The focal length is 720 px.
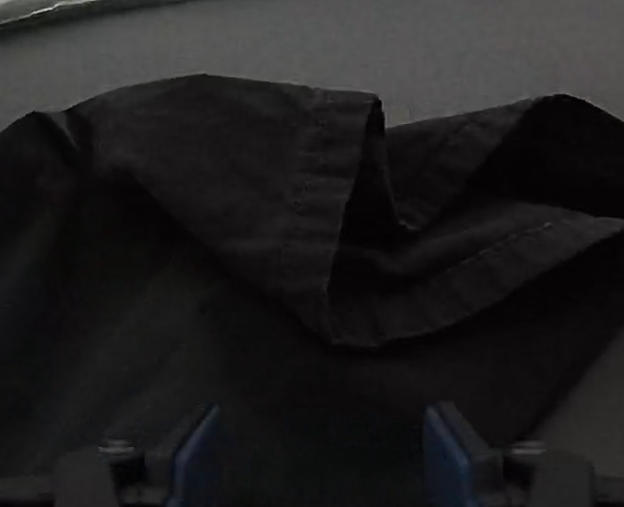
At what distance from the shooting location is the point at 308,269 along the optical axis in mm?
209

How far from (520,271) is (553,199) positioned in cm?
4.7

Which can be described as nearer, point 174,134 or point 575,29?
point 174,134

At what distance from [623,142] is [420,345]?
0.346 feet

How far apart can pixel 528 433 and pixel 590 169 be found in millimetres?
99

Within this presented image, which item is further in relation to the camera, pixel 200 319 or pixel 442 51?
pixel 442 51

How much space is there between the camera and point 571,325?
24.6 cm

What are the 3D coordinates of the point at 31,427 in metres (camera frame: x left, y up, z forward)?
(0.088, -0.054, 0.210)

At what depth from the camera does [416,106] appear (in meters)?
0.365

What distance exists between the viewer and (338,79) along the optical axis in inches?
14.95

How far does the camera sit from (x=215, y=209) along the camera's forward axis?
0.743 feet

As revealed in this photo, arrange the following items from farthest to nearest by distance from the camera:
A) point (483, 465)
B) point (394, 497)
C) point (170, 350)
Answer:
point (170, 350) > point (394, 497) > point (483, 465)

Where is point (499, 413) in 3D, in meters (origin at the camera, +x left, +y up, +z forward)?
(-0.058, -0.050, 0.216)

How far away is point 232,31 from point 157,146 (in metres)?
0.202

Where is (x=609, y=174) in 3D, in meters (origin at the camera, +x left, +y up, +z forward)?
(-0.109, 0.029, 0.249)

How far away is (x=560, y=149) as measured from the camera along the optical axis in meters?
0.251

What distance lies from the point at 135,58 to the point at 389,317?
0.823 ft

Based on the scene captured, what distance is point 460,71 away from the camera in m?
0.386

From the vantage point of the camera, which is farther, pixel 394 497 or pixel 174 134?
pixel 174 134

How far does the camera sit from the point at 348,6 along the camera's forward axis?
0.437 meters

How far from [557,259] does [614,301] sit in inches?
2.01

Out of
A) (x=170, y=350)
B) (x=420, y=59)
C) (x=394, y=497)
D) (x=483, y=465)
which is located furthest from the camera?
(x=420, y=59)

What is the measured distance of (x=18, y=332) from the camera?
25.0 cm
